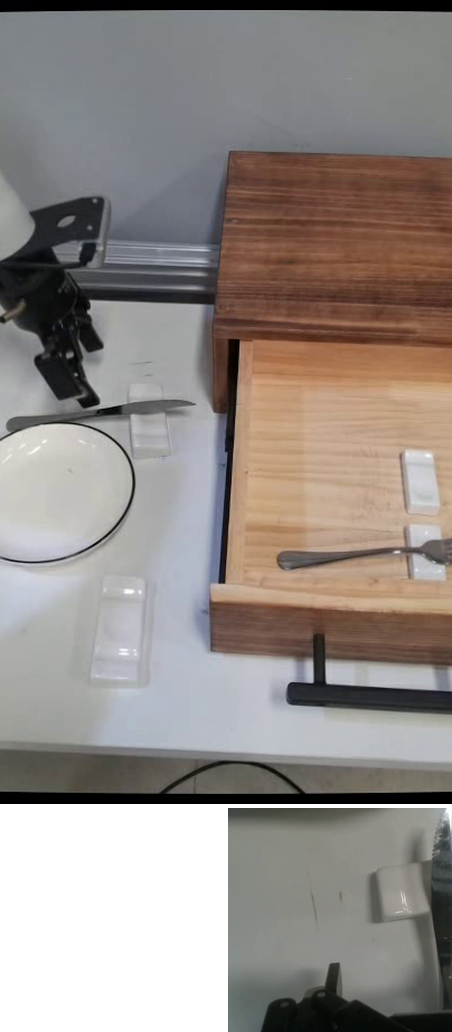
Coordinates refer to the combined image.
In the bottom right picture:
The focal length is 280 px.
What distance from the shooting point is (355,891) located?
0.784ft

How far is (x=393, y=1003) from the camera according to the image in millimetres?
229

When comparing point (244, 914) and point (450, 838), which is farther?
point (244, 914)

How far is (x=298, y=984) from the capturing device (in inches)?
9.33

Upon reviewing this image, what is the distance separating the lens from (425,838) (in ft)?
0.779

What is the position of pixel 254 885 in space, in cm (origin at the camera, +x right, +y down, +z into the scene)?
(-7.3, -3.0, 24.6)

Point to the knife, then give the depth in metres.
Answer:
(443, 915), 0.215 metres

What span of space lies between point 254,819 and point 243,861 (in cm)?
3.9

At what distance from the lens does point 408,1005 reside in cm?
22.8

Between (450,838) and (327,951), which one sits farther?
(327,951)

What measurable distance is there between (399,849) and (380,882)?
0.130 ft

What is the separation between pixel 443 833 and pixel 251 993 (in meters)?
0.198

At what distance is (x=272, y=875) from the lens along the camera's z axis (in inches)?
9.68

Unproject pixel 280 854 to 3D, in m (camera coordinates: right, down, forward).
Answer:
(-0.051, -0.056, 0.247)

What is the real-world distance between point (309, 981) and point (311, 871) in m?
0.093

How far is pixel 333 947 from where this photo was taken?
0.237 metres

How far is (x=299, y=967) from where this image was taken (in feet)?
0.781
